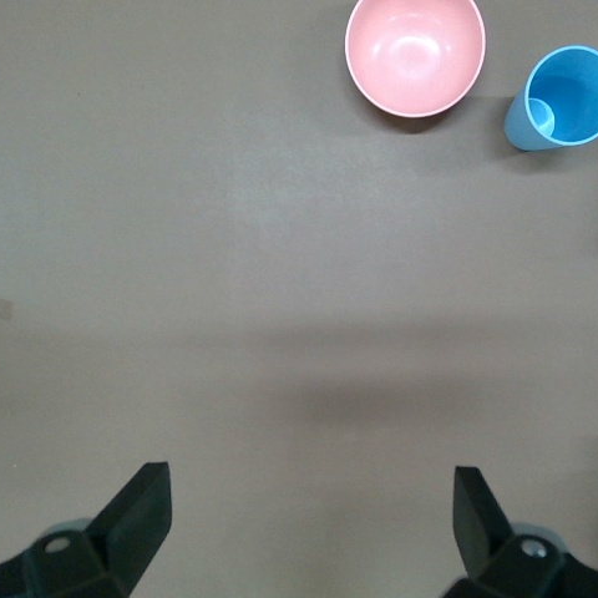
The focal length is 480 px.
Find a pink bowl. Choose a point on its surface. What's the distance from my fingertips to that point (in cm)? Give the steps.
Where the fingertips would meet: pixel (316, 476), depth ≈ 16.4 cm
Pink bowl: pixel (415, 52), depth ≈ 50.4 cm
Ahead = object depth - fingertip depth = 50.4 - 16.4 = 34.0 cm
Right of the fingertips ≈ 8.1 cm
Down from the fingertips ≈ -32.1 cm
Distance = sqrt(ahead^2 + right^2 + down^2) = sqrt(34.0^2 + 8.1^2 + (-32.1)^2) = 47.5 cm
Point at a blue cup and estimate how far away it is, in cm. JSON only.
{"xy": [567, 102], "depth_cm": 48.4}
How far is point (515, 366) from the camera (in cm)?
55.7
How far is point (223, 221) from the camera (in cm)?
54.0
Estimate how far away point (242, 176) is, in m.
0.533
